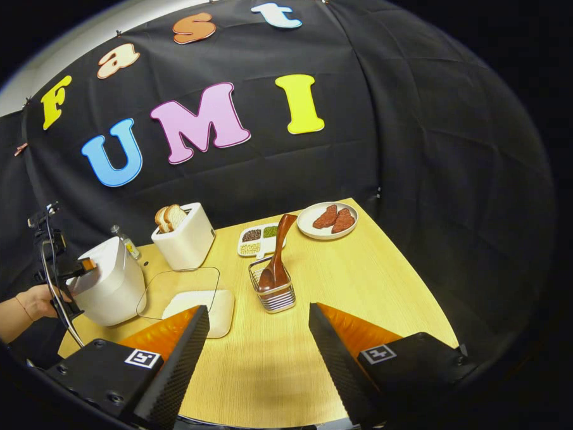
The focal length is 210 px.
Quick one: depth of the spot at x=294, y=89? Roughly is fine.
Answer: 68 centimeters.
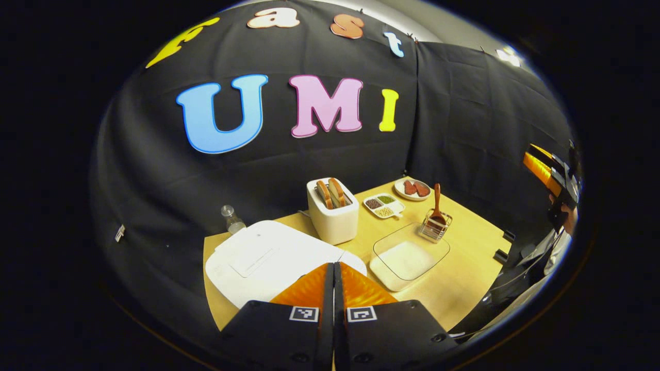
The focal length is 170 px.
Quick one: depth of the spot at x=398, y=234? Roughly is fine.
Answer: 46 centimeters.
